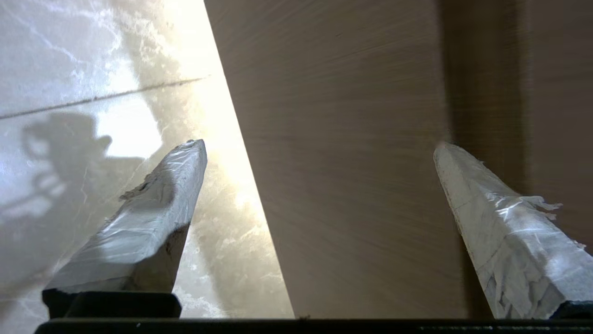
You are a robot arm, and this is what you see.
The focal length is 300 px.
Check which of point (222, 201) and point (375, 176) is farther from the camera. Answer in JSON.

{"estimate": "point (222, 201)"}

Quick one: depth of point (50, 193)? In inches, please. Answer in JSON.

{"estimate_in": 16.9}

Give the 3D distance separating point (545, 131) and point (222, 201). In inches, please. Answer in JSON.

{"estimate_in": 20.3}

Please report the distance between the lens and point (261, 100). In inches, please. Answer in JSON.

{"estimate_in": 10.5}

